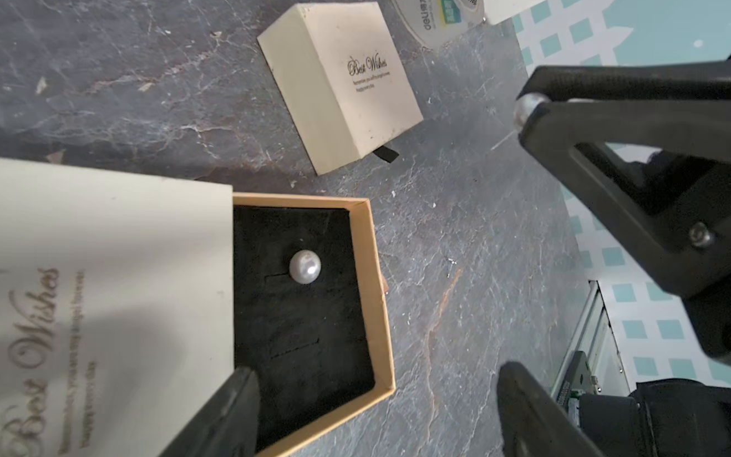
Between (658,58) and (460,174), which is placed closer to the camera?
(460,174)

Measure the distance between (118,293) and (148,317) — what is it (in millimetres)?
10

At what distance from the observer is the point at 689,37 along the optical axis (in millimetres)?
500

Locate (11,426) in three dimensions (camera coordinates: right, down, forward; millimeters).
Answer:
(-78, 40, 90)

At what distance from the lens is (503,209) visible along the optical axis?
0.411 meters

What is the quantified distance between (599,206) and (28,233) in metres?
0.165

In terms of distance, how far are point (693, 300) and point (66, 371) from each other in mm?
186

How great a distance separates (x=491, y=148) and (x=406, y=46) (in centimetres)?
16.6

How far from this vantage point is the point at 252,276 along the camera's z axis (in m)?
0.153

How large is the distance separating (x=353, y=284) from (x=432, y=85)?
22.4 centimetres

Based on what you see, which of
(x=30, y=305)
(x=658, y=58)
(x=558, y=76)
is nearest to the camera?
(x=30, y=305)

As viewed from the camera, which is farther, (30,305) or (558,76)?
(558,76)

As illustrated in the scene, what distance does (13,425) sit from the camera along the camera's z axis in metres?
0.090

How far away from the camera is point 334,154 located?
0.199 meters

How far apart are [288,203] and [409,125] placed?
0.343 feet

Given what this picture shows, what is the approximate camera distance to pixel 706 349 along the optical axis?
0.397 feet

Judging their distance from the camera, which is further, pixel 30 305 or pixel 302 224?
pixel 302 224

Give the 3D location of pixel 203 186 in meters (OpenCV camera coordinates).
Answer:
(-0.055, -0.014, 0.127)

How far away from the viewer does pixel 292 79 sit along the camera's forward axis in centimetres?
19.3

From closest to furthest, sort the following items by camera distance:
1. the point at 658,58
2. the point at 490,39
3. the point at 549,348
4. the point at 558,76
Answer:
the point at 558,76
the point at 549,348
the point at 490,39
the point at 658,58

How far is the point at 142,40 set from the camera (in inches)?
5.98

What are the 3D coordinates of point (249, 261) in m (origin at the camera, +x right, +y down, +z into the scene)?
(-0.046, 0.011, 0.153)

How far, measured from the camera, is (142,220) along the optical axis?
0.113 meters
